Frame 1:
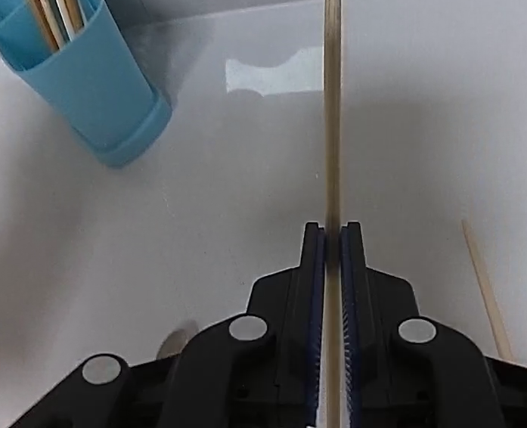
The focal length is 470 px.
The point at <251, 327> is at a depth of 0.086 m.
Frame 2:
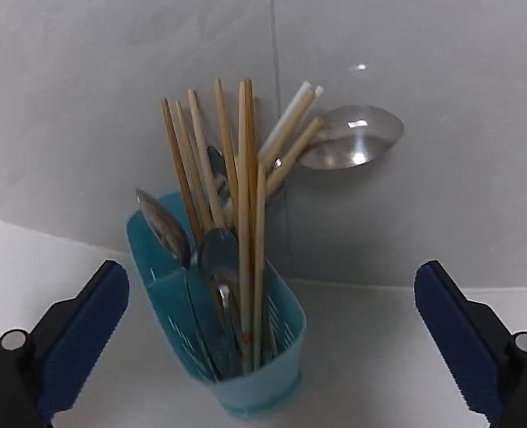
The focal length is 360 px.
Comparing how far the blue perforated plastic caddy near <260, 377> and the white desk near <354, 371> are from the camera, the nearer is the blue perforated plastic caddy.
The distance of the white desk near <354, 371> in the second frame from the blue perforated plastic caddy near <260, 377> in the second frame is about 0.146 m.
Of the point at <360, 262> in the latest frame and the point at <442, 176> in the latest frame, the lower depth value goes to the point at <442, 176> in the latest frame.
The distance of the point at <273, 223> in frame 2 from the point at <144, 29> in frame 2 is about 0.188 m.
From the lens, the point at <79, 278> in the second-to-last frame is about 0.350 m away.
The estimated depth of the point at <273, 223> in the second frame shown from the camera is 0.311 m.
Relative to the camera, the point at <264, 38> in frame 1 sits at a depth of 0.391 m.
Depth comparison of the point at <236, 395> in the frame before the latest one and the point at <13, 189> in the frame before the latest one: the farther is the point at <13, 189> in the frame before the latest one.
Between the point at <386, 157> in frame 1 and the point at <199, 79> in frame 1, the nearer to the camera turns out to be the point at <386, 157> in frame 1.
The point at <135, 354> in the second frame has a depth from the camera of 0.327 m.
